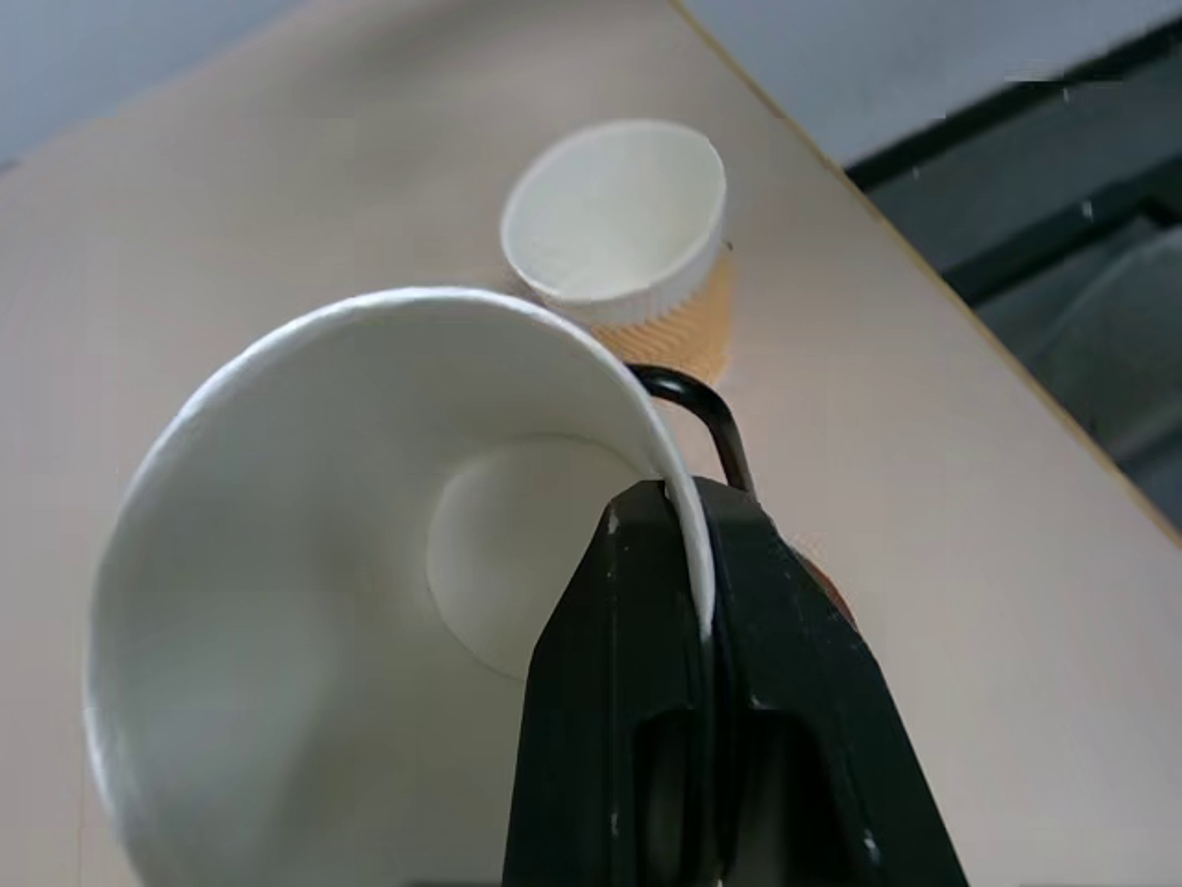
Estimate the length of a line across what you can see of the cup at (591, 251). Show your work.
Actual size ≈ 7.0 cm
Endpoints: (505, 251), (728, 251)
Size in the image = 728 - 505 = 223 px
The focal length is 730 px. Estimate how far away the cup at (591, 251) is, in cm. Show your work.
Distance = focal length × actual size / size in the image = 730 × 7.0 / 223 = 22.9 cm
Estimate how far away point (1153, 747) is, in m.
0.20
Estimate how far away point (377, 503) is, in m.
0.12
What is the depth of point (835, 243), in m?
0.29
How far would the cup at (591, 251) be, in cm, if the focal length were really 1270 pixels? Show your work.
Distance = focal length × actual size / size in the image = 1270 × 7.0 / 223 = 39.9 cm
